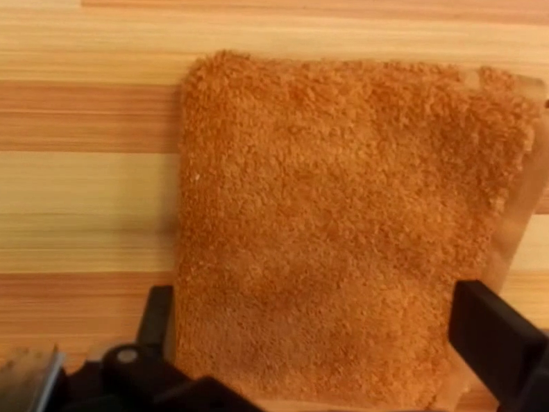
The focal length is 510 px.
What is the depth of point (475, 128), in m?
0.22
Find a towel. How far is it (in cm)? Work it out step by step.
Location: (350, 204)
Edge pixels: (175, 229), (516, 249)
Size in the image = √((516 - 175)² + (249 - 229)²) = 342 px
Actual size ≈ 15.6 cm
Depth = focal length × actual size / size in the image = 510 × 15.6 / 342 = 23.3 cm
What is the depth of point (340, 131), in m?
0.22
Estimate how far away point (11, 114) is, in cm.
22.8
